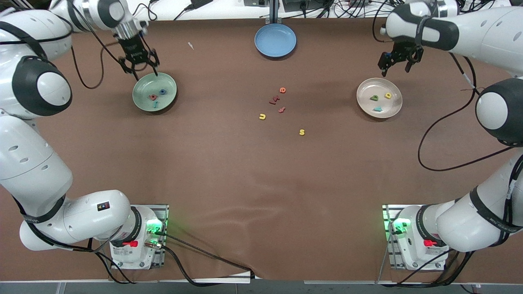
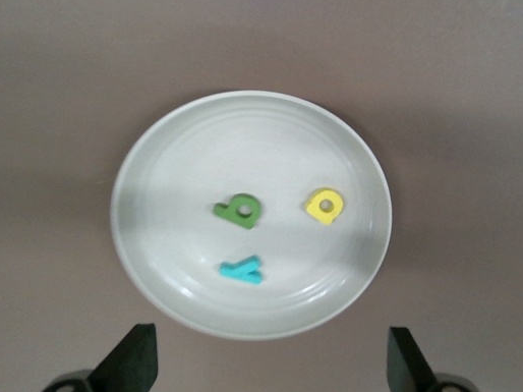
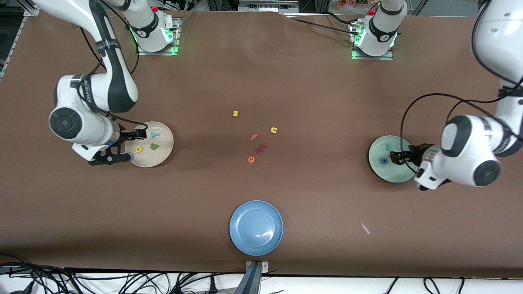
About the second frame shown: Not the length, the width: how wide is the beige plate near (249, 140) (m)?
0.20
